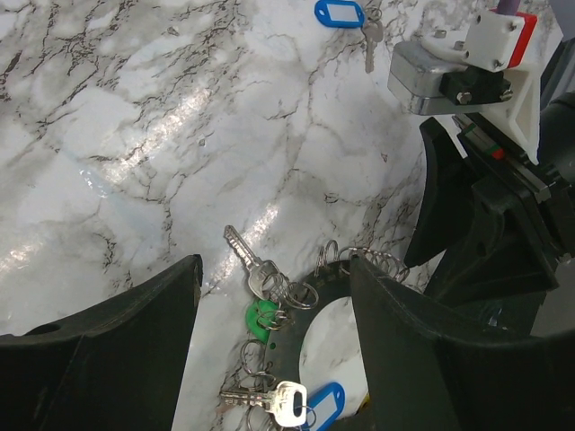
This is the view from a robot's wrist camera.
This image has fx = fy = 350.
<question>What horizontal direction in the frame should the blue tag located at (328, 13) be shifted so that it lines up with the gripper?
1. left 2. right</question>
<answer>1</answer>
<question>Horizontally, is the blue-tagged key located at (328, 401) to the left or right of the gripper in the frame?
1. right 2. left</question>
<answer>1</answer>
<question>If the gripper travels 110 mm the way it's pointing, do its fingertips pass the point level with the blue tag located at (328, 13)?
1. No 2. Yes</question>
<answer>1</answer>
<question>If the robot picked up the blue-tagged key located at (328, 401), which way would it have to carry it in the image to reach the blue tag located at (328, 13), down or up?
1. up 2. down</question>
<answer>1</answer>
